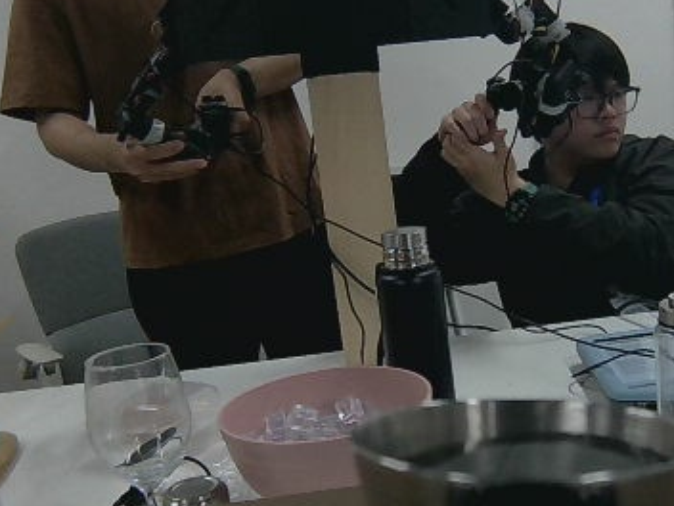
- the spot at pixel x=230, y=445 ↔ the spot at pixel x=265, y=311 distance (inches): 33.3
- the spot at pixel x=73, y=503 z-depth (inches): 36.6
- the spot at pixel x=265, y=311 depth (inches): 64.1
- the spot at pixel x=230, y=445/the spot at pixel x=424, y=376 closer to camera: spot at pixel x=230, y=445
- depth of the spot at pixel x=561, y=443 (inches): 9.1
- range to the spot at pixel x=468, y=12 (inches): 46.1
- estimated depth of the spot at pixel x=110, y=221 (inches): 92.9
